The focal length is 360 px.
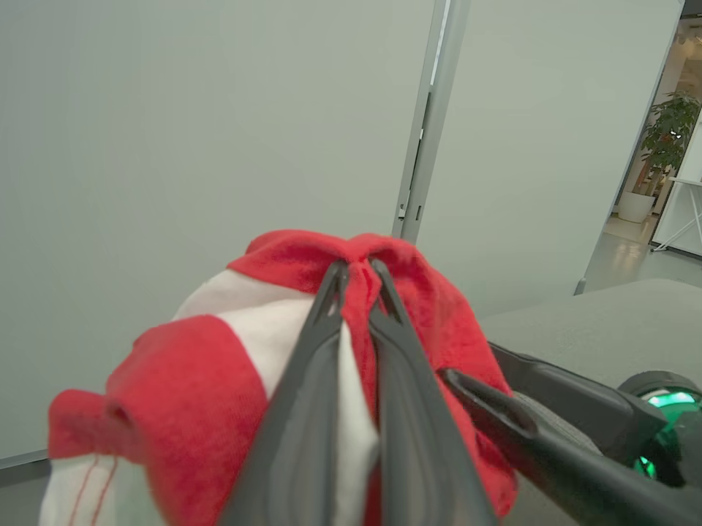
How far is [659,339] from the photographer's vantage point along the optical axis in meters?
0.653

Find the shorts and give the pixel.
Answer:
(192,380)

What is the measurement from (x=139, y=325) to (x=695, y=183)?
416.7cm

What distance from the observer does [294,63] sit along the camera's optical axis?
1.750 ft

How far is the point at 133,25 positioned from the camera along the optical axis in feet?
1.343

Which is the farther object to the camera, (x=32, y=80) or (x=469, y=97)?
(x=469, y=97)

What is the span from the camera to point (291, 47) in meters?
0.521

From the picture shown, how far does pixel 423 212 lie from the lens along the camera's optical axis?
816 millimetres

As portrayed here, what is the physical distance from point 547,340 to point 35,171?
77.2 cm

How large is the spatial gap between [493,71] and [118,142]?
2.400 ft

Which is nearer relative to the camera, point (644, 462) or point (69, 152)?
point (644, 462)

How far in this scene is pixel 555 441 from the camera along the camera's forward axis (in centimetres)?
9.1

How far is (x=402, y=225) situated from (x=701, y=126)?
384.7cm

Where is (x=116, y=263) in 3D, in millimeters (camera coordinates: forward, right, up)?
(513, -343, 0)

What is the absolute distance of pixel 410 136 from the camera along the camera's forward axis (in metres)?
0.717

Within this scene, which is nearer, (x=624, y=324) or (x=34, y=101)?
(x=34, y=101)

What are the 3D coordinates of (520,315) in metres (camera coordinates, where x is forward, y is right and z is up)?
(0.689, 0.325, -0.101)

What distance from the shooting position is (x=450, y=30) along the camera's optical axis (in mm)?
657
